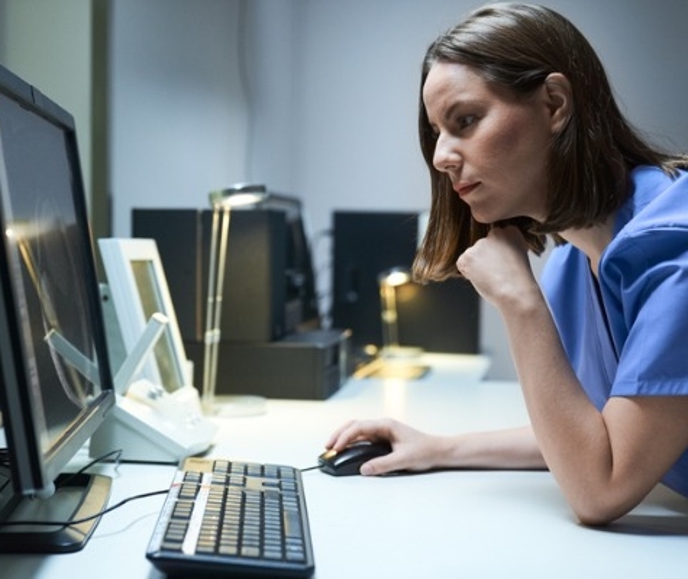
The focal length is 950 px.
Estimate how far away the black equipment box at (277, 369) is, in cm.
199.7
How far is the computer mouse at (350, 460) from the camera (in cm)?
128.0
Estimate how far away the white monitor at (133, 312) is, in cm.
157.7
